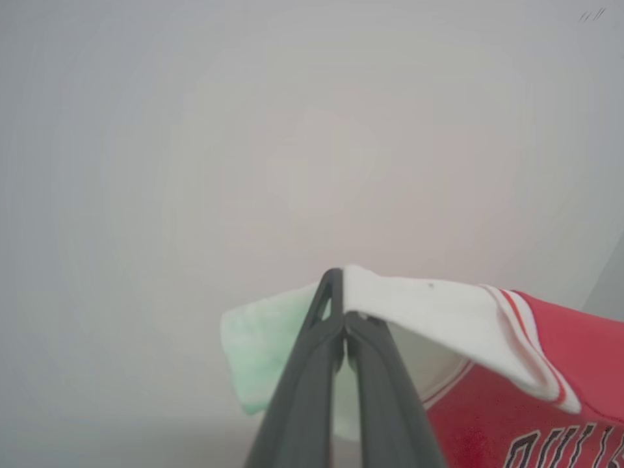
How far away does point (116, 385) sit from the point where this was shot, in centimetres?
The depth is 37.9 cm.

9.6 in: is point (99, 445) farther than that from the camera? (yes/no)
yes

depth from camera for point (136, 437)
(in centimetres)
Around 40.4 cm.

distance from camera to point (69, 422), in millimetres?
That's 389 mm.

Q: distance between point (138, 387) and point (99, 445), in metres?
Approximately 0.099 m.

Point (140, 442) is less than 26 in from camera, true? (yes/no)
yes

